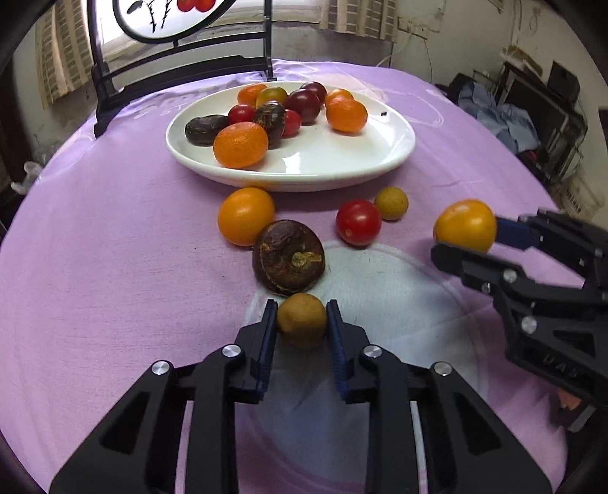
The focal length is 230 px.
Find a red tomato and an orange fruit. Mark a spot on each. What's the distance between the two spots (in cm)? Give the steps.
Red tomato: at (358, 222), depth ≈ 13.9 cm
Orange fruit: at (246, 215), depth ≈ 13.1 cm
Gap in the image plane ≈ 6.7 cm
Depth gap = 13.9 - 13.1 = 0.8 cm
Total distance = √(gap in the image plane² + depth gap²) = √(6.7² + 0.8²) = 6.7 cm
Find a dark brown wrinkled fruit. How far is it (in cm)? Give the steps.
Location: (288, 257)
Opposite edges: (261, 231), (314, 284)
Size in pixels = √((314 - 261)² + (284 - 231)²) = 75 px
True size ≈ 4.0 cm
Depth = focal length · true size / size in pixels = 230 · 4.0 / 75 = 12.3 cm
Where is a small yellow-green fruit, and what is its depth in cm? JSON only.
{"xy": [391, 203], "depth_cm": 16.0}
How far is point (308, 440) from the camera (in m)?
0.09
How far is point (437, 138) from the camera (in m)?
0.26
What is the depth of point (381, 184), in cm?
19.5
